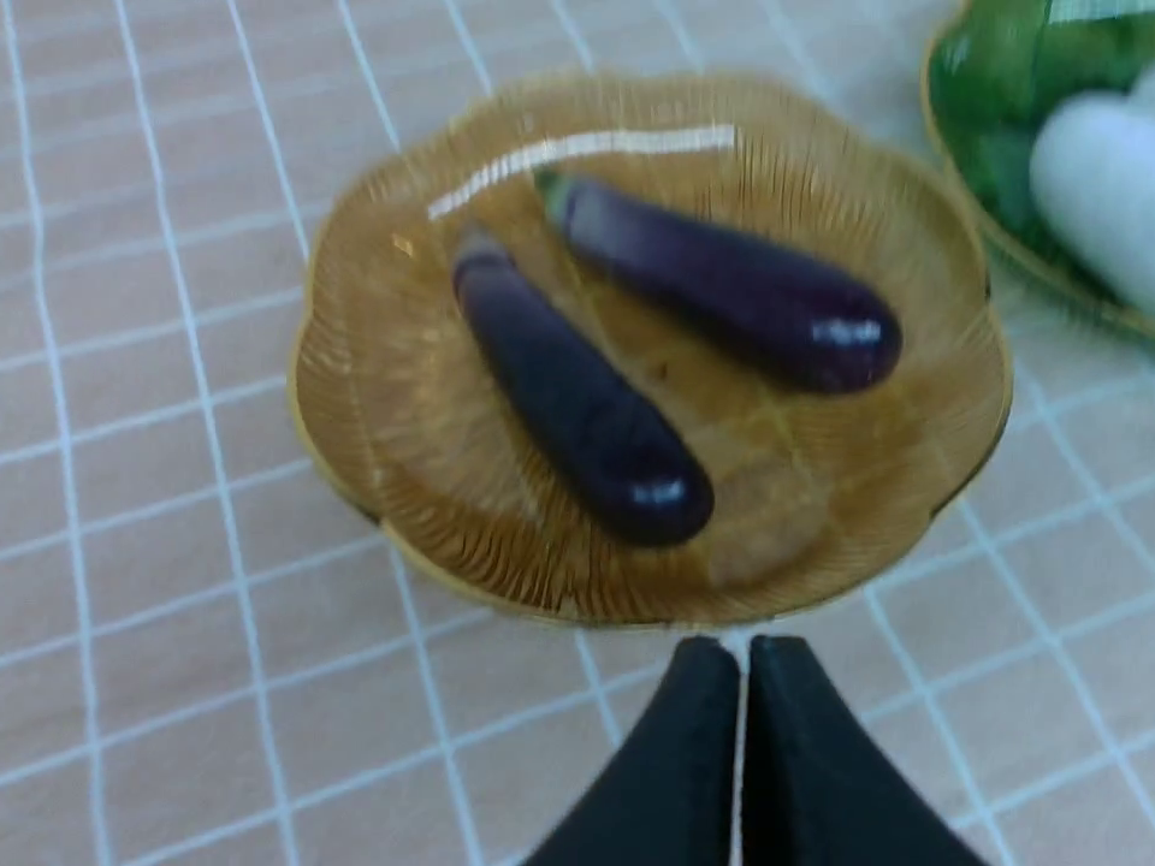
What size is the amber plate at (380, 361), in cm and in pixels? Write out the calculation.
Real span ≈ 24.4 cm
Edge pixels: (296, 347), (1007, 355)
Apparent span = √((1007 − 296)² + (355 − 347)²) = 711 px
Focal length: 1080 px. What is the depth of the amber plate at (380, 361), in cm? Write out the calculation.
Depth = focal length × real span / apparent span = 1080 × 24.4 / 711 = 37.1 cm
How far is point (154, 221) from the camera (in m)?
0.43
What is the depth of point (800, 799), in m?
0.08
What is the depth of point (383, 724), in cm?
32.4
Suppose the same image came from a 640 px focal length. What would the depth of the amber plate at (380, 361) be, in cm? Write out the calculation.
Depth = focal length × real span / apparent span = 640 × 24.4 / 711 = 22.0 cm
